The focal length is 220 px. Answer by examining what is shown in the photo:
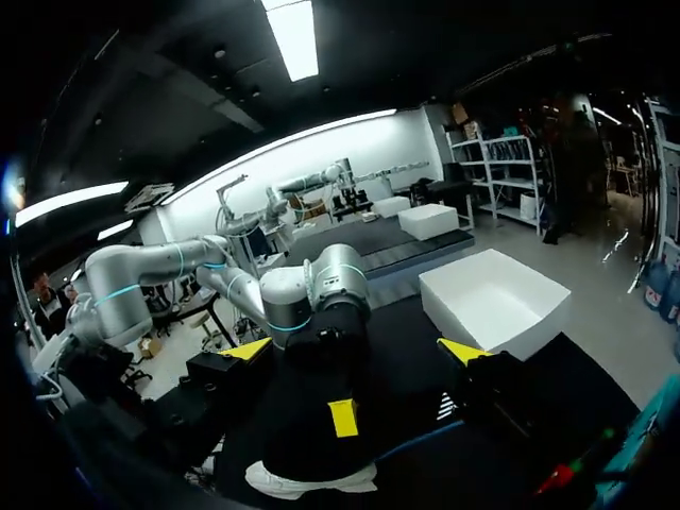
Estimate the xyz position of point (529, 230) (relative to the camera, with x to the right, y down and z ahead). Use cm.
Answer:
(270.3, -49.2, 268.3)

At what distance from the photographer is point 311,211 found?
4.379 meters

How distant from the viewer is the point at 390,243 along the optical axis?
1478 mm

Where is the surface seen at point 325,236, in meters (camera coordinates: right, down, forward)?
(-0.306, -0.253, 2.223)

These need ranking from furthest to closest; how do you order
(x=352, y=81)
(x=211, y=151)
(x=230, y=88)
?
1. (x=211, y=151)
2. (x=352, y=81)
3. (x=230, y=88)

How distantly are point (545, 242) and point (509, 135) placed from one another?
161.5cm

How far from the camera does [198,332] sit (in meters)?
2.670

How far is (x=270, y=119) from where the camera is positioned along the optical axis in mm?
3746

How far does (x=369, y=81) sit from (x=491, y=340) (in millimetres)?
4998

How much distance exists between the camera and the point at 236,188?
165.71 inches

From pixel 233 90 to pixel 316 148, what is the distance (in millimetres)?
2260

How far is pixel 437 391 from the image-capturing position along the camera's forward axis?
437mm

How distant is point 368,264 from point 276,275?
91.0 cm

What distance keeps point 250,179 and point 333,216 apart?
7.240ft

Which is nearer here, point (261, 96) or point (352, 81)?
point (261, 96)

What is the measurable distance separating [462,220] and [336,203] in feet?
7.775

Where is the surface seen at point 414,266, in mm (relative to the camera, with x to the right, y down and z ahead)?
(326, 25, 1209)

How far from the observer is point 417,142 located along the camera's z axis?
427.6cm

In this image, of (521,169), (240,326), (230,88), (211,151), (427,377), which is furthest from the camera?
(211,151)

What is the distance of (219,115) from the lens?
2.913m

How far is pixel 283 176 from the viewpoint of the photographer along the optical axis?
14.003 feet

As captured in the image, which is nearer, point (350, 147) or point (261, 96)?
point (261, 96)

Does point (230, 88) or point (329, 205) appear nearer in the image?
point (230, 88)
